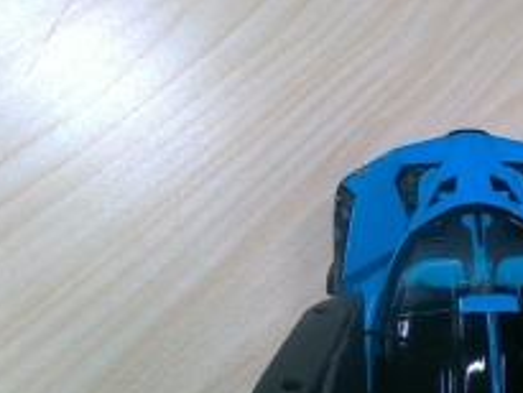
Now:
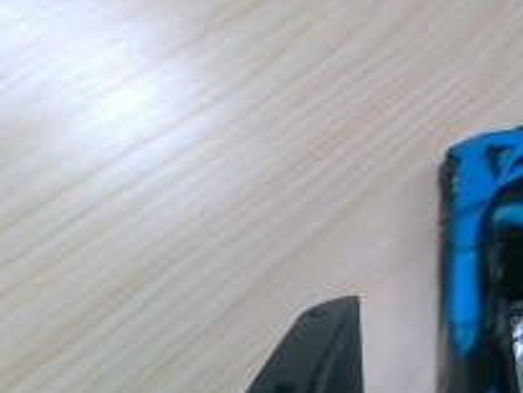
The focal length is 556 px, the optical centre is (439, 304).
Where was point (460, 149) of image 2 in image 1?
[357, 178]
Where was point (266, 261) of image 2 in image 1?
[112, 347]
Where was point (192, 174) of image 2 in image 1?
[23, 227]
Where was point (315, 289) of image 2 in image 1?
[175, 384]
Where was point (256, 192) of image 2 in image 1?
[105, 247]
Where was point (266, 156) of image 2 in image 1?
[122, 195]
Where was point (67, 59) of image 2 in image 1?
out of view
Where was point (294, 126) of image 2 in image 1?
[162, 148]
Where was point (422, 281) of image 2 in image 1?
hidden
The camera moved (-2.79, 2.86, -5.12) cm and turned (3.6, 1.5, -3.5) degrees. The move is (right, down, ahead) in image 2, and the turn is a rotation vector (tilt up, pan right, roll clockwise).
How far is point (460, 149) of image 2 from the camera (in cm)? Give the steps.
Same point in image 1: (357, 178)
Lens distortion: small
Without the rotation = (357, 178) rotated by (-3.6, -1.5, 3.5) degrees = (350, 209)
Disparity in x = 350 - 460 = -110 px
Pixels from centre = 350 - 439 = -89 px
Depth = (focal length · move right - pixels from centre · move ahead) / disparity = (556 · (-2.79) - (-89) · (-5.12)) / (-110) = (-1551.24 - 455.68) / (-110) = -2006.92 / (-110) = 18.2 cm
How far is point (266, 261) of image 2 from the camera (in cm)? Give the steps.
Same point in image 1: (112, 347)
Lens distortion: small
Without the rotation = (112, 347) rotated by (-3.6, -1.5, 3.5) degrees = (87, 362)
Disparity in x = 87 - 266 = -179 px
Pixels from centre = 87 - 439 = -352 px
Depth = (focal length · move right - pixels from centre · move ahead) / disparity = (556 · (-2.79) - (-352) · (-5.12)) / (-179) = (-1551.24 - 1802.24) / (-179) = -3353.48 / (-179) = 18.7 cm
